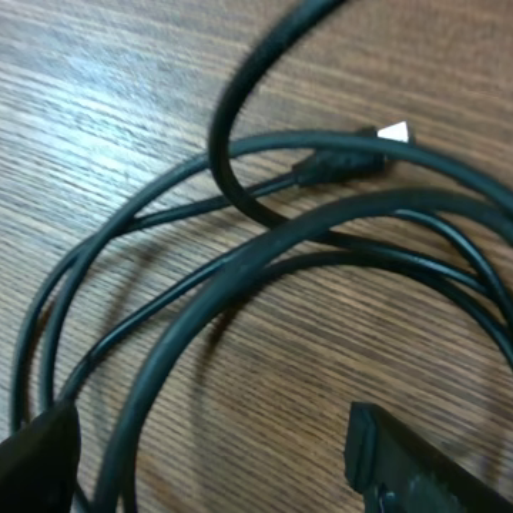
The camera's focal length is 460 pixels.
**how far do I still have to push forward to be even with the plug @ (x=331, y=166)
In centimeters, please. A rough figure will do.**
4 cm.

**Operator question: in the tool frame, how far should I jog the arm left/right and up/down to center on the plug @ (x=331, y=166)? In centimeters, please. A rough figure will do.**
Right 3 cm, then up 4 cm.

